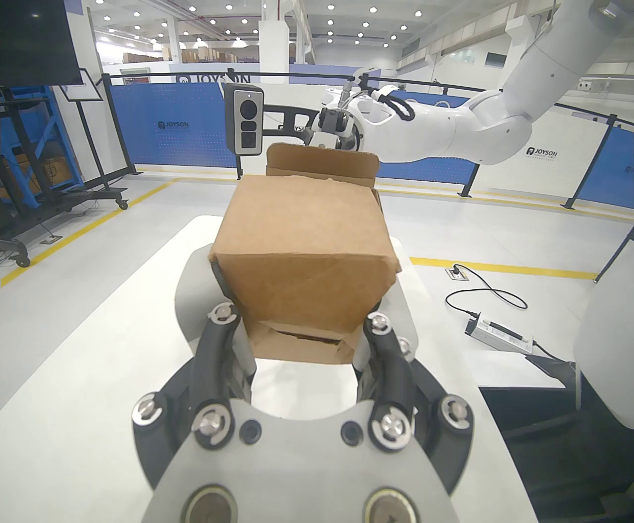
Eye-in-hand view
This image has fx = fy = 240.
Q1. Depth ordering question: the spot at pixel (176, 229) in front of the spot at pixel (148, 330) relative to the camera?
[A] Yes [B] No
A1. B

Q2. Between the spot at pixel (232, 408) and the spot at pixel (376, 11), what's closest to the camera?
[A] the spot at pixel (232, 408) [B] the spot at pixel (376, 11)
A2. A

Q3. depth from camera for the spot at pixel (502, 497)
[A] 0.7 feet [B] 0.1 feet [C] 0.2 feet [D] 0.4 feet
A3. A

